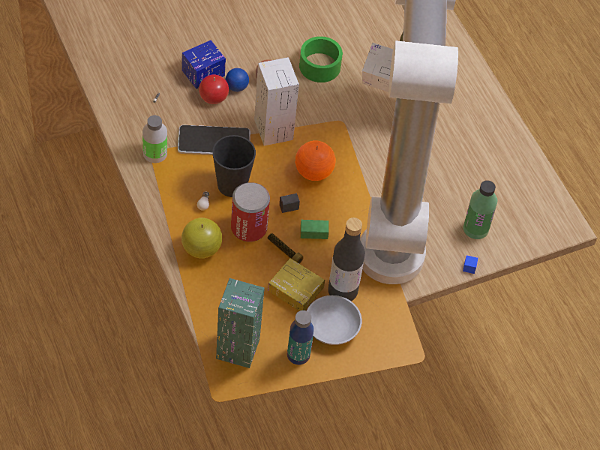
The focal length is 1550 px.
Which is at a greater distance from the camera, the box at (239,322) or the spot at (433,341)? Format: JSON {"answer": "spot at (433,341)"}
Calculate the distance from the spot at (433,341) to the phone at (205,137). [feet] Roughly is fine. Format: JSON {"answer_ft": 3}
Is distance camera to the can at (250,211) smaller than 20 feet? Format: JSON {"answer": true}
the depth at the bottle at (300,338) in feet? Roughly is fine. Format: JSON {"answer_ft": 9}
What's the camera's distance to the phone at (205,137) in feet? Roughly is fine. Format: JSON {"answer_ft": 11}
